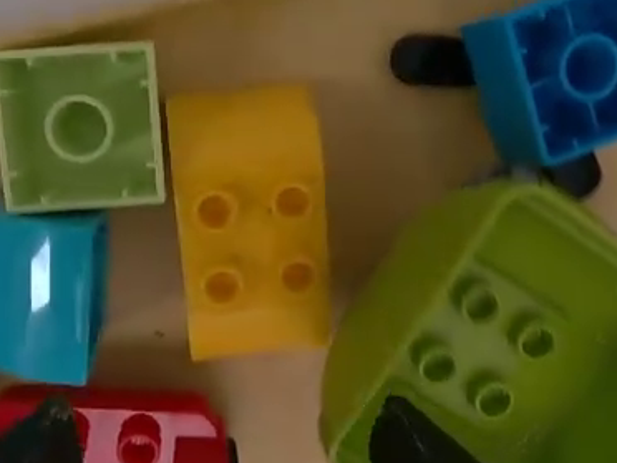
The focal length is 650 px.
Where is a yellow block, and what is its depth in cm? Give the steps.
Location: (244, 146)
Edge pixels: (239, 92), (264, 350)
Span in pixels = √((264 - 239)² + (350 - 92)²) = 259 px
Physical span ≈ 5.8 cm
Distance from the camera = focal length · physical span / span in pixels = 650 · 5.8 / 259 = 14.6 cm
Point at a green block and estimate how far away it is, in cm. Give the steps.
Location: (78, 121)
Edge pixels: (71, 47), (83, 208)
Span in pixels = √((83 - 71)² + (208 - 47)²) = 161 px
Physical span ≈ 3.2 cm
Distance from the camera = focal length · physical span / span in pixels = 650 · 3.2 / 161 = 12.9 cm
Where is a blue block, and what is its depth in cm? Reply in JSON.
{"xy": [576, 68], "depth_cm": 13.7}
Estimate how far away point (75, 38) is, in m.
0.147
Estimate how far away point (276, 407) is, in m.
0.168
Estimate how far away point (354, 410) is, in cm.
11.8
